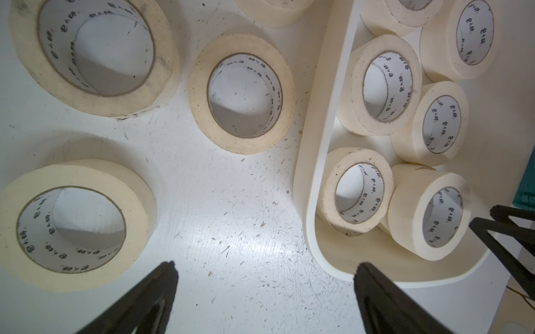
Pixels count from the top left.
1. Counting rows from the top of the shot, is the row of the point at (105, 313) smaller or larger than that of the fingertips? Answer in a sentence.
The row number is larger for the point at (105, 313).
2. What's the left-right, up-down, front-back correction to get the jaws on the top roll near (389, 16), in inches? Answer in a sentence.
From the current fingertip position, the top roll near (389, 16) is reached by moving 6 inches right, 5 inches up and 9 inches forward.
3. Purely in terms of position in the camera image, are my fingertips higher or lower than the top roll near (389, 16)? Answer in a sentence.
In the camera image, the fingertips appear lower than the top roll near (389, 16).
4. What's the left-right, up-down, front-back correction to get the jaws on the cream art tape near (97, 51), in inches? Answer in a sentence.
From the current fingertip position, the cream art tape near (97, 51) is reached by moving 7 inches left, 4 inches up and 6 inches forward.
